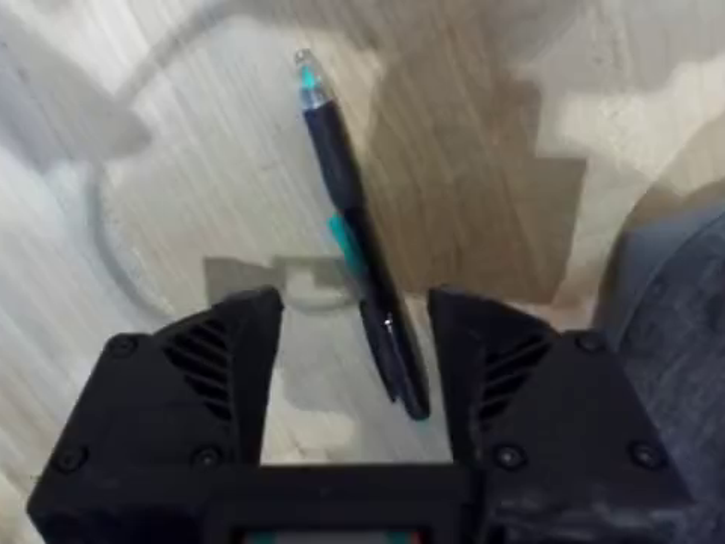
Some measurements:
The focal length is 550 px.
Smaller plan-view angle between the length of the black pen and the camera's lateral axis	72°
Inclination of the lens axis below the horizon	63°
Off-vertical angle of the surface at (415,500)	1°
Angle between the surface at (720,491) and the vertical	20°
